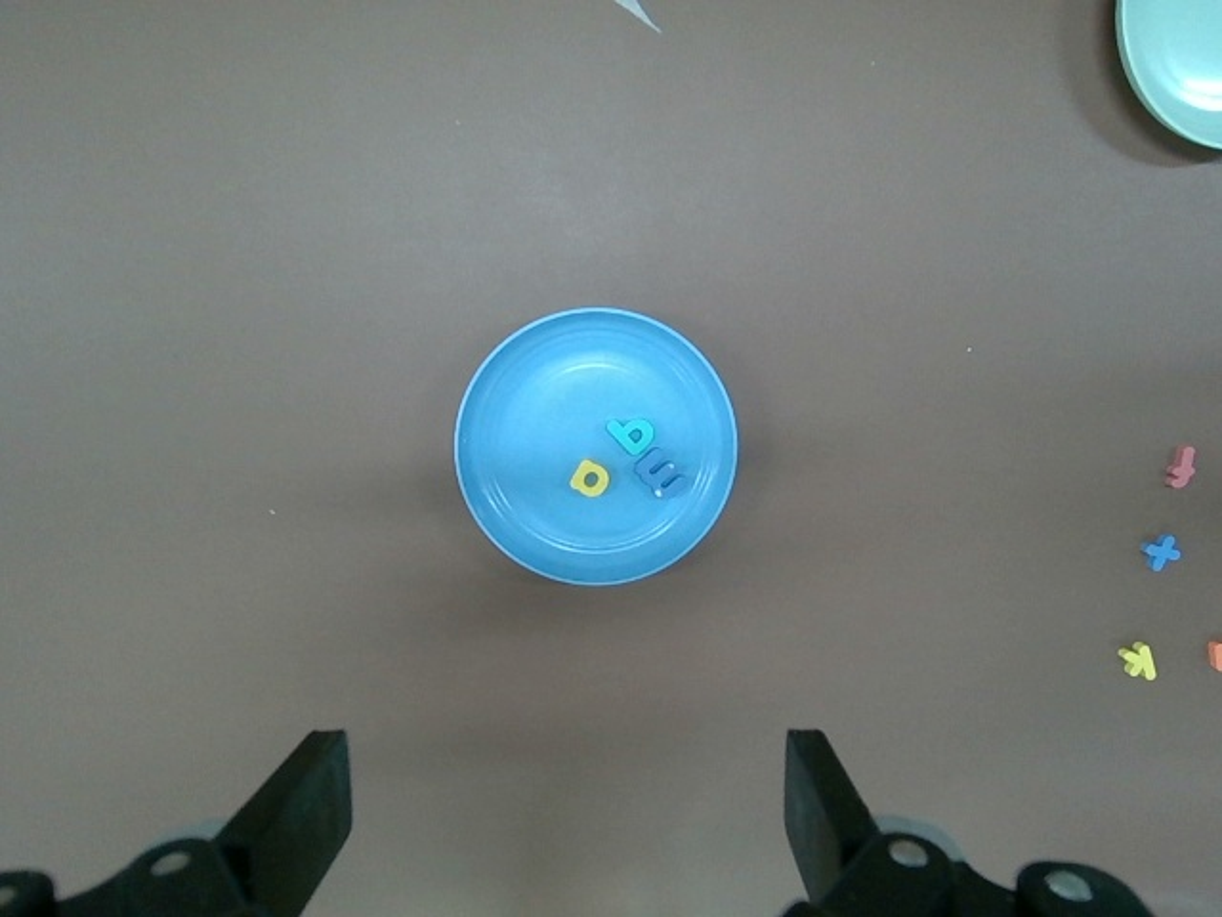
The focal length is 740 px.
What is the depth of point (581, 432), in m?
0.54
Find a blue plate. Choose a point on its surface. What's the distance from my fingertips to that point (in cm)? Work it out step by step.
Where the fingertips would meet: at (570, 746), depth ≈ 16.4 cm
Blue plate: at (596, 434), depth ≈ 53.8 cm
Forward = object depth − fingertip depth = 53.8 − 16.4 = 37.4 cm
Right of the fingertips ≈ -0.4 cm
Down from the fingertips ≈ -8.6 cm
Total distance = √(forward² + right² + down²) = √(37.4² + (-0.4)² + (-8.6)²) = 38.4 cm
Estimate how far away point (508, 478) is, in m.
0.54
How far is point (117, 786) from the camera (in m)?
0.57
